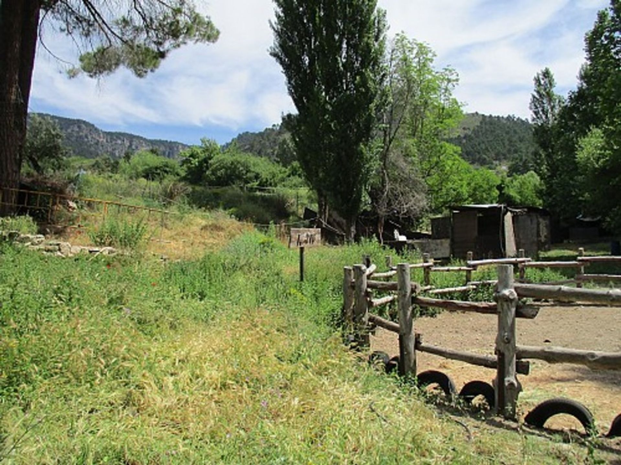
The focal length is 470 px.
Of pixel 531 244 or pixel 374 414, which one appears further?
pixel 531 244

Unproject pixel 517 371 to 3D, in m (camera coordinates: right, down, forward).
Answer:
(1.82, 1.22, 4.09)

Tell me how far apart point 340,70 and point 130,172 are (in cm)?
2007

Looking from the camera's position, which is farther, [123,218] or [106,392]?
[123,218]

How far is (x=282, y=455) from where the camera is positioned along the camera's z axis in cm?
269

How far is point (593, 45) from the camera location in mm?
19781

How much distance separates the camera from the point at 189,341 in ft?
14.1

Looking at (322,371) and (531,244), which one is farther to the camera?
(531,244)

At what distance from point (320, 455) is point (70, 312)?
9.92ft

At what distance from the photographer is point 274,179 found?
36.3m

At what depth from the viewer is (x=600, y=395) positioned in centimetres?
484

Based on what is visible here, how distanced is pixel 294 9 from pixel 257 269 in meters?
15.9

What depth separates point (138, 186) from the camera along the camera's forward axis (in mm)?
19500

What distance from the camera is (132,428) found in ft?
9.78

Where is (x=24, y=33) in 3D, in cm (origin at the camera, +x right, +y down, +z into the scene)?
(-717, -499, 1166)

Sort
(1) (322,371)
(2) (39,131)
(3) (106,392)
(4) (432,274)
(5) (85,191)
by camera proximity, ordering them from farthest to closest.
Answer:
(2) (39,131), (5) (85,191), (4) (432,274), (1) (322,371), (3) (106,392)

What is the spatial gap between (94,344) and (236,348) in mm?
1168

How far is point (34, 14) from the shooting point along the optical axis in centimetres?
1181

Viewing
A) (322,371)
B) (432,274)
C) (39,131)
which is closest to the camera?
(322,371)

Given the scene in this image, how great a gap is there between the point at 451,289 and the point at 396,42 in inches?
758

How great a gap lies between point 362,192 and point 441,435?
56.1ft

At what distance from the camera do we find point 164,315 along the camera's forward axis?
4.96 metres

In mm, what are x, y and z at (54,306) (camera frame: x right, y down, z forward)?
(-2462, 710, 4473)
